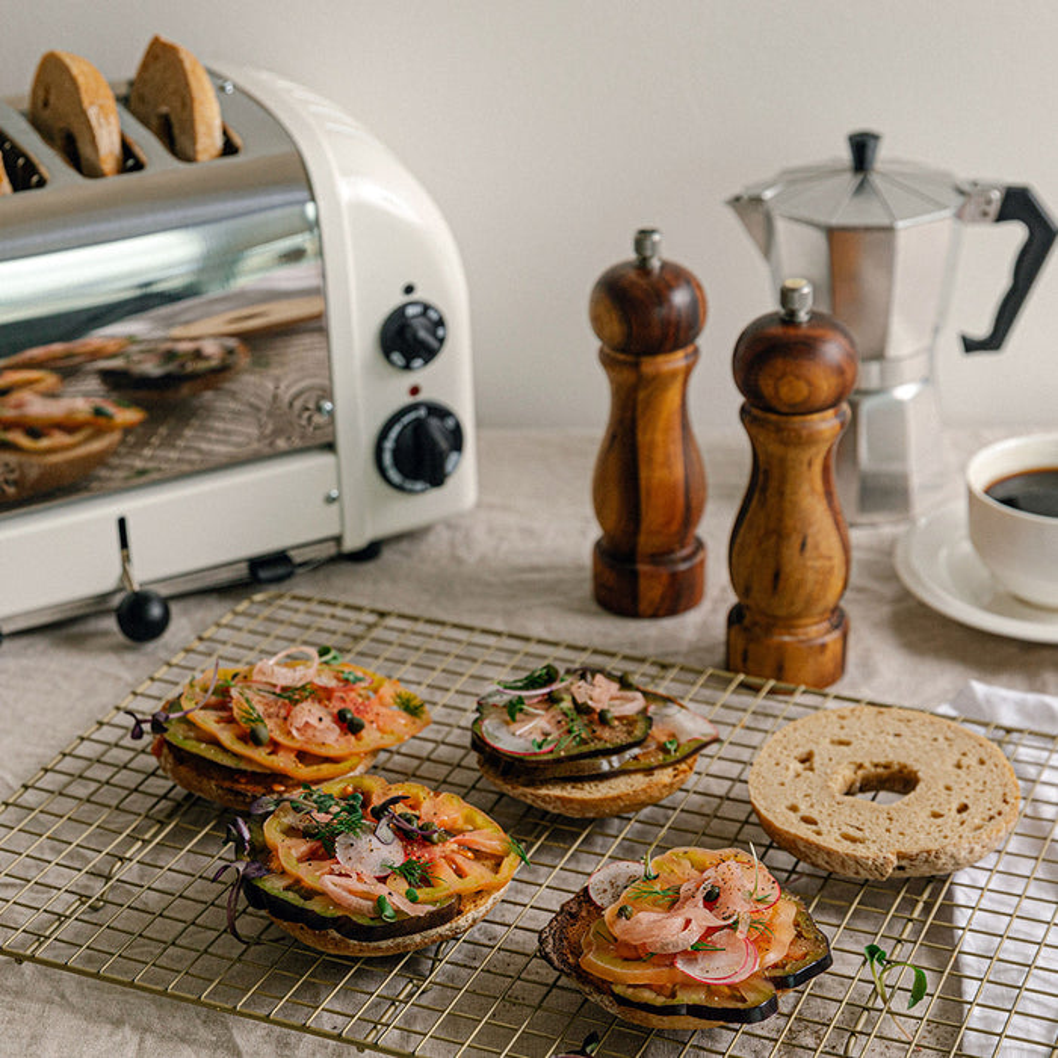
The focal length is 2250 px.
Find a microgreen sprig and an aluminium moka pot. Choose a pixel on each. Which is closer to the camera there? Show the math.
Microgreen sprig: pixel (241, 871), depth ≈ 79.3 cm
Aluminium moka pot: pixel (889, 298), depth ≈ 106.7 cm
Compare the depths: 79.3 < 106.7
Closer to the camera: microgreen sprig
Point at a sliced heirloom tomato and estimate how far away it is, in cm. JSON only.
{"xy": [352, 887], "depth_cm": 78.1}
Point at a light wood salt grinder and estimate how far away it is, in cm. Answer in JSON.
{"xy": [791, 494], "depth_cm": 93.9}
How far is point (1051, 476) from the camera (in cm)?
102.3
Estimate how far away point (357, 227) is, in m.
1.009
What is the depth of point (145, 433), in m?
0.990
